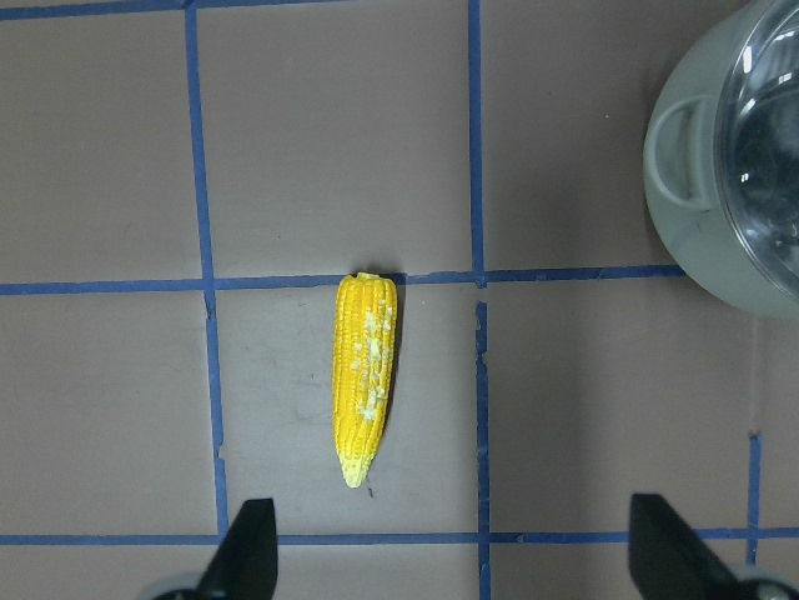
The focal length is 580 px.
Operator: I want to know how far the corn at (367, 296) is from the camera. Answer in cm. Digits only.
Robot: 46.2
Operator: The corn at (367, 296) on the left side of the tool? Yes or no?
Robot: Yes.
